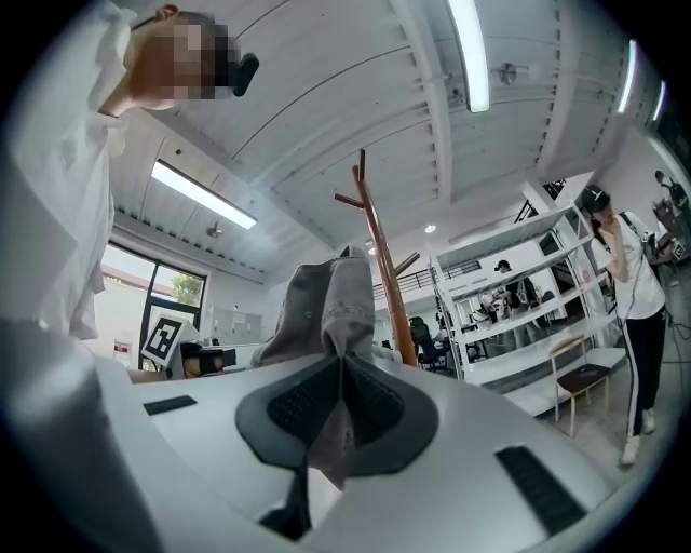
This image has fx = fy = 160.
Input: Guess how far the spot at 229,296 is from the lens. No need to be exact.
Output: Looking through the camera, the spot at 229,296 is about 9 ft away.
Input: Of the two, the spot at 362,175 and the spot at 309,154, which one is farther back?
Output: Comparing the spot at 309,154 and the spot at 362,175, the more distant object is the spot at 309,154.
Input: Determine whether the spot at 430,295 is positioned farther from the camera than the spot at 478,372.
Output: Yes.
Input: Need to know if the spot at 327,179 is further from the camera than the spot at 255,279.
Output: No.
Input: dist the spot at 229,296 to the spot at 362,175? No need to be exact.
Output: The segment joining the spot at 229,296 and the spot at 362,175 has a length of 11 ft.
